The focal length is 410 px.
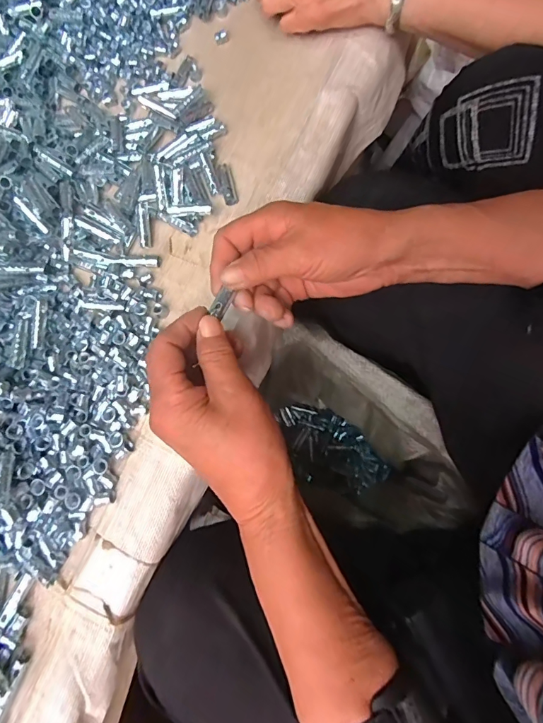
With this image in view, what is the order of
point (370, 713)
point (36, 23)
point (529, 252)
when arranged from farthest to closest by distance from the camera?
point (36, 23) → point (529, 252) → point (370, 713)

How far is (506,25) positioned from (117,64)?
35.4 centimetres

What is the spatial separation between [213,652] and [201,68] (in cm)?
48.8

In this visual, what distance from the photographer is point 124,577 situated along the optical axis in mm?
315

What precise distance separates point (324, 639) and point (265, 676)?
0.081 m

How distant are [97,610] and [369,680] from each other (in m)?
0.186

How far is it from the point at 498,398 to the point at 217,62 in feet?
1.347

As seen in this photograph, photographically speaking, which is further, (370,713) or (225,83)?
(225,83)

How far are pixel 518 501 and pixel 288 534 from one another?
0.196m

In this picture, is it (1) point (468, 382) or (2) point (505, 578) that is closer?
(2) point (505, 578)

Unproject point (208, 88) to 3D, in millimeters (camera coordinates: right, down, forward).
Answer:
(-63, -273, 368)

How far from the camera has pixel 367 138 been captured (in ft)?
1.333

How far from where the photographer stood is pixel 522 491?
0.344 meters

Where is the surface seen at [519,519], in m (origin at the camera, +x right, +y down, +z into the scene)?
(0.170, 0.105, 0.330)

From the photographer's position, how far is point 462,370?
38.6 cm

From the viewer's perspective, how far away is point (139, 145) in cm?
35.7

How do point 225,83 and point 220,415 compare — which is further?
point 225,83

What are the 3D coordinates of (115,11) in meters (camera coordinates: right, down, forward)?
(-0.163, -0.366, 0.363)

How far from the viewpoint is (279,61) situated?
0.369 metres

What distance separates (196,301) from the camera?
340 millimetres

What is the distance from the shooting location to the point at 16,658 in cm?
31.0

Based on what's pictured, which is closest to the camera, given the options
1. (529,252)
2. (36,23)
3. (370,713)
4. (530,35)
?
(370,713)

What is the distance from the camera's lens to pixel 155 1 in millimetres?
367
